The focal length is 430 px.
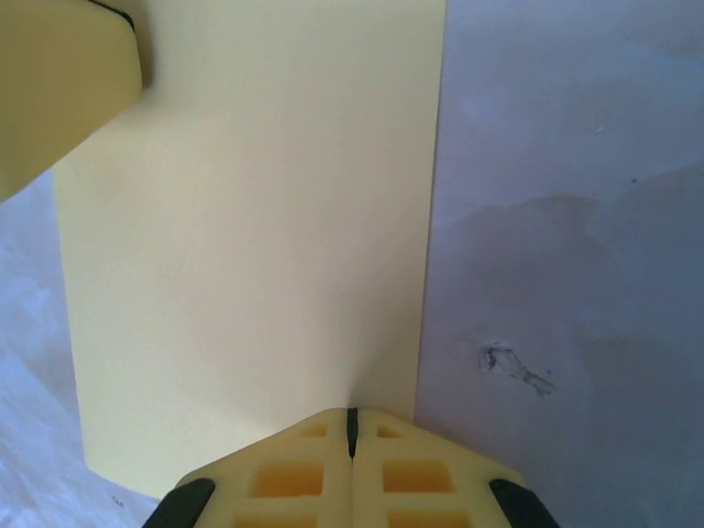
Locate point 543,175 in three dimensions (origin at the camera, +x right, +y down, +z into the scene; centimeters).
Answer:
(3.0, -1.5, 6.8)

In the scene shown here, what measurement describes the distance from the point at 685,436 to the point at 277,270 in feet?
0.256

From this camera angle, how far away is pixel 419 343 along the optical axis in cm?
8.3

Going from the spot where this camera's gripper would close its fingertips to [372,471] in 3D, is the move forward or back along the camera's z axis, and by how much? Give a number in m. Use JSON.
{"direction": "back", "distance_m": 0.027}

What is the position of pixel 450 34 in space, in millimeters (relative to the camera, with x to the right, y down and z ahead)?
(16, -37, 68)

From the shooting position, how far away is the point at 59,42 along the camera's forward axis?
7.1cm

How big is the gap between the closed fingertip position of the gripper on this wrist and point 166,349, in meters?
0.054

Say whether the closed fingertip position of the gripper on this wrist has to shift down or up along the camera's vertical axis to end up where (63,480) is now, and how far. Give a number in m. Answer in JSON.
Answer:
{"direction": "down", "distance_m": 0.039}

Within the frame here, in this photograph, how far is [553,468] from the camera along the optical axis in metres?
0.079

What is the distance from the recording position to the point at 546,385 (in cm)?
7.6

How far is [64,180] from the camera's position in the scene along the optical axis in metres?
0.112

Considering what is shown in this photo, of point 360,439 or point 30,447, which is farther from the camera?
point 30,447

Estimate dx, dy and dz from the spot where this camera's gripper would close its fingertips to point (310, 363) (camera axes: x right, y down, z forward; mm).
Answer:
(-10, -15, 1)

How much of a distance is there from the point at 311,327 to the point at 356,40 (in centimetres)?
5.6

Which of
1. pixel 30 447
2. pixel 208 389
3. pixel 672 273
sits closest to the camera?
pixel 672 273

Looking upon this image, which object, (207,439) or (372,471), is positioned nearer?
(372,471)

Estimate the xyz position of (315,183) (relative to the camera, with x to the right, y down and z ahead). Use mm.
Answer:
(-7, -17, 84)

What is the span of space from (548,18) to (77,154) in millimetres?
108

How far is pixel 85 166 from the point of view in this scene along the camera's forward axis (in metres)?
0.107

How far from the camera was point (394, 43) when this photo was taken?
0.235 feet

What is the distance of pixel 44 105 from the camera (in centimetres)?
7.2

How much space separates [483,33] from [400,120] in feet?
0.059

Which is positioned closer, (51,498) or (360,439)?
(360,439)

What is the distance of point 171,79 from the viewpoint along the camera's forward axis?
9.1 centimetres

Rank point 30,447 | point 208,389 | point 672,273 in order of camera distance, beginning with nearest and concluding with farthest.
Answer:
1. point 672,273
2. point 208,389
3. point 30,447

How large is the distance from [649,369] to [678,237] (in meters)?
0.022
